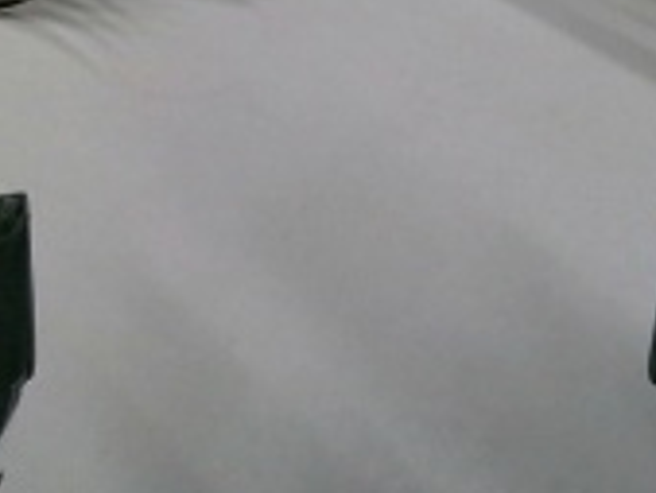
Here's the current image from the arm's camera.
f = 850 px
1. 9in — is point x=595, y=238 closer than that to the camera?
Yes
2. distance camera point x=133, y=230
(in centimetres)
Somewhere near 16.5cm.
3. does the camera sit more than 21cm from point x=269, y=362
No
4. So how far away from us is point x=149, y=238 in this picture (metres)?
Point x=149, y=238 sits about 0.164m away.
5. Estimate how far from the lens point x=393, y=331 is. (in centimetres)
I'd estimate 15.4cm.
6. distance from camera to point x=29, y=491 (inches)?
About 5.3in.
